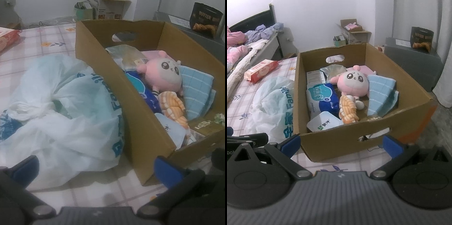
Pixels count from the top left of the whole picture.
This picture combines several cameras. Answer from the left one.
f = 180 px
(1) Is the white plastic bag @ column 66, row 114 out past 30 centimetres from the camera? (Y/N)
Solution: N
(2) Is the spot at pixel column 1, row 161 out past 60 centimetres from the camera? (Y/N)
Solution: N
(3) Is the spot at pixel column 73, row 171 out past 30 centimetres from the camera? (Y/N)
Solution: N
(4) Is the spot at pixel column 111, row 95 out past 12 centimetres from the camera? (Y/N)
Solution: Y
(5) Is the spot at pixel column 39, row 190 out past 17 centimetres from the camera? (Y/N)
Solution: Y
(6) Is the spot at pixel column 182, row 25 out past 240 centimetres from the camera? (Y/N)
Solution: N
